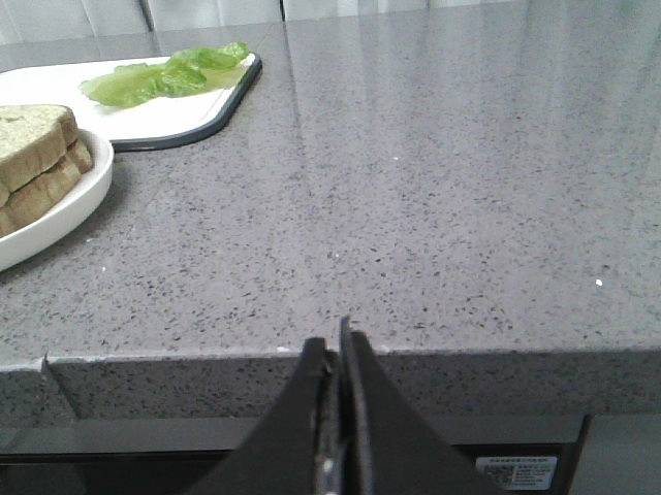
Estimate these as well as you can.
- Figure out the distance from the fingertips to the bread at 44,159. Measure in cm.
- ~25 cm
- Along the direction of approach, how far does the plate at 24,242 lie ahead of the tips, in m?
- ~0.13 m
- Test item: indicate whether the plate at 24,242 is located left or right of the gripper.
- Left
